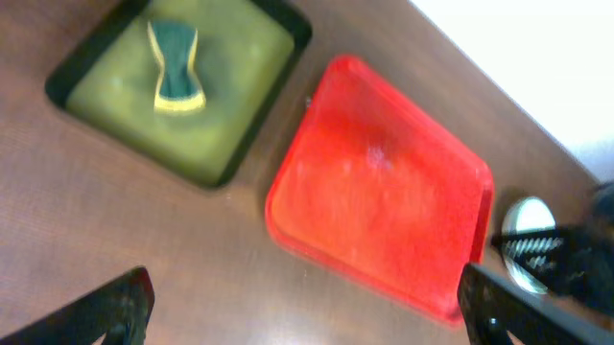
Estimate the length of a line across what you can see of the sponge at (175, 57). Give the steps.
True size: about 10.2 cm
Opposite edges: (173, 22), (180, 114)
Apparent size = sqrt((180 - 173)^2 + (114 - 22)^2) = 92 px
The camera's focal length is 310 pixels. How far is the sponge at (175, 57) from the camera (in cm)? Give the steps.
Distance = focal length * true size / apparent size = 310 * 10.2 / 92 = 34.4 cm
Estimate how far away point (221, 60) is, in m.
0.392
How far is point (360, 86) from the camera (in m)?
0.497
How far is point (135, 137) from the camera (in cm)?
33.2
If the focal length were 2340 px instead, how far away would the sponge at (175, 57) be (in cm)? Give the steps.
Distance = focal length * true size / apparent size = 2340 * 10.2 / 92 = 259.4 cm
